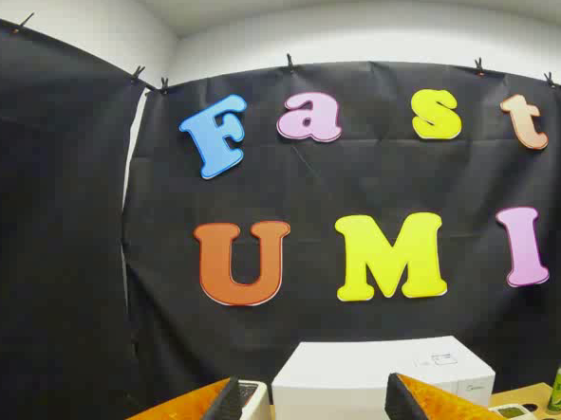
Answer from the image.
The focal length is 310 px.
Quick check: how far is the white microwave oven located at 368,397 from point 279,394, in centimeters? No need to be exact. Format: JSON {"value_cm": 15}
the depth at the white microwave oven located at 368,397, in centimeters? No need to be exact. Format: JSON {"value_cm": 38}
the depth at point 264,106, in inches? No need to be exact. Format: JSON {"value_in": 42}
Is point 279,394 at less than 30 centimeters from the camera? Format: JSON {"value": false}
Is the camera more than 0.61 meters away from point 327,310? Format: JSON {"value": true}
